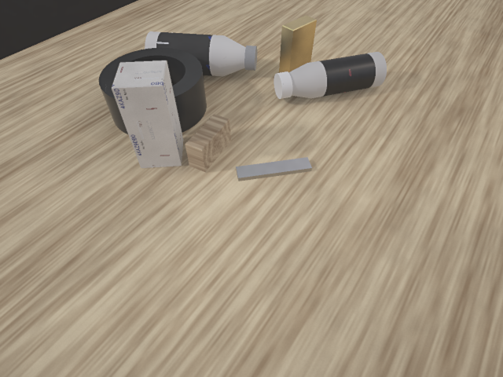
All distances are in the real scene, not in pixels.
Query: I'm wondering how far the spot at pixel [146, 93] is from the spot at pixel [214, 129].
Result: Around 7.9cm
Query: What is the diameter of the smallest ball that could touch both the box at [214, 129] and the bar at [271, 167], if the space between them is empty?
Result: Around 2.6cm
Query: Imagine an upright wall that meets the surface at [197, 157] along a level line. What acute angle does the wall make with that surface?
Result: Around 0°
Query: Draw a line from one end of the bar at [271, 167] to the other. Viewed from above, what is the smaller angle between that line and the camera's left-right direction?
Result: Around 10°
